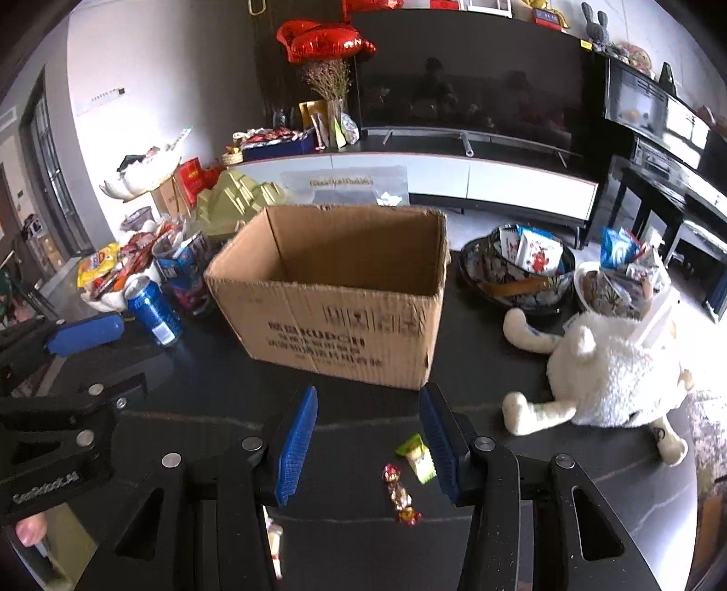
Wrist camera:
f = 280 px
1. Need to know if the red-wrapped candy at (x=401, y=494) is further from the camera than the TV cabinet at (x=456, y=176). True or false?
False
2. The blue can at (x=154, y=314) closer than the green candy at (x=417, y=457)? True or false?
False
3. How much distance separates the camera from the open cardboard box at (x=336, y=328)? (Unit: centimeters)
25.7 cm
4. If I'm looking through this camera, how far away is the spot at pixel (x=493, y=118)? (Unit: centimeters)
116.2 cm
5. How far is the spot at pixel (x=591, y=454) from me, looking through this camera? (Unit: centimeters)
21.1 cm
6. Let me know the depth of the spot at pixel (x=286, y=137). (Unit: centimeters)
128.9 cm
